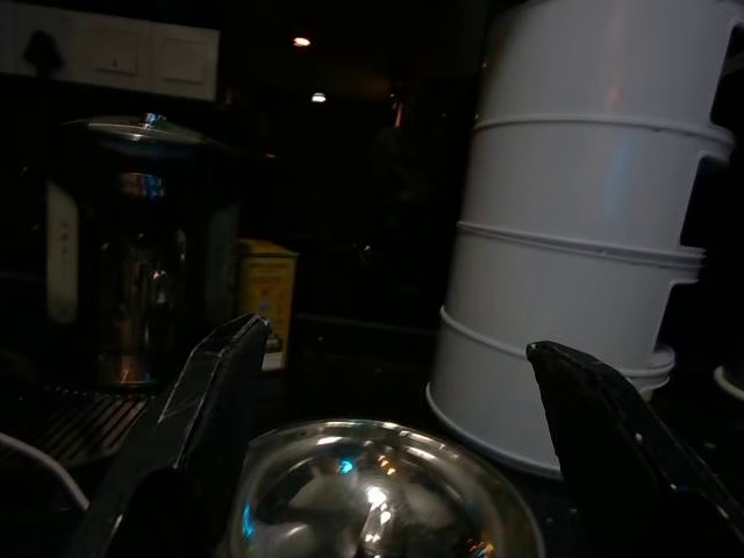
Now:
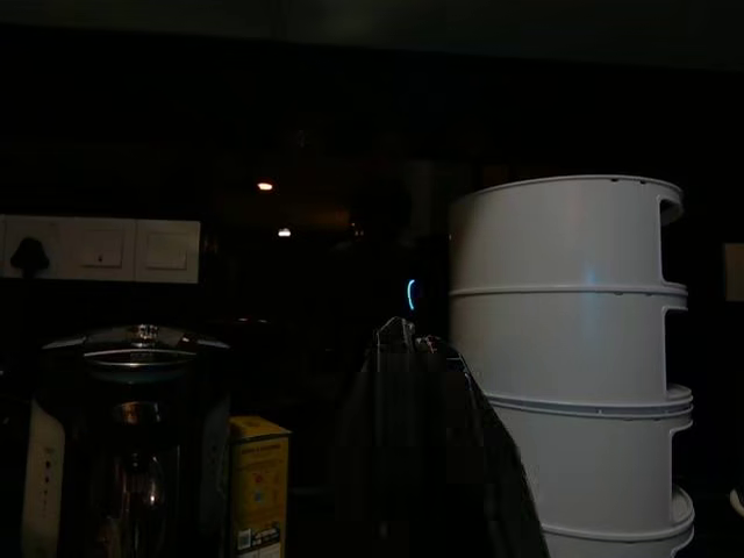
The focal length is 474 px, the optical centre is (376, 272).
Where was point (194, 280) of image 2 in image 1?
[211, 97]
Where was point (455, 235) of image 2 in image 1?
[486, 61]
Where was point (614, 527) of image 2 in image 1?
hidden
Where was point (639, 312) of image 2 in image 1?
[672, 153]
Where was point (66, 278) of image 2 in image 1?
[82, 80]
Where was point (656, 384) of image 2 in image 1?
[669, 232]
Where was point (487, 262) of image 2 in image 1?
[516, 88]
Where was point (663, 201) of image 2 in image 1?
[736, 28]
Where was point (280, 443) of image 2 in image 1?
[287, 263]
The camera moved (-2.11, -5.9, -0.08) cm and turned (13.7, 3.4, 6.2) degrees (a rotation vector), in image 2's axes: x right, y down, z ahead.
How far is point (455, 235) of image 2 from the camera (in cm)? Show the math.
In image 1: (486, 61)
Lens distortion: small
Without the rotation = (486, 61) rotated by (-13.7, -3.4, -6.2) degrees = (434, 179)
Disparity in y = 179 - 235 = -56 px
Pixels from centre = 179 - 272 = -93 px
Depth = (focal length * move down - pixels from centre * move ahead) / disparity = (474 * (-5.9) - (-93) * (-0.08)) / (-56) = (-2796.6 - 7.44) / (-56) = -2804.04 / (-56) = 50.1 cm
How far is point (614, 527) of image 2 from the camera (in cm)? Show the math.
In image 1: hidden, so can't triangulate
Depth by eye: about 38.4 cm
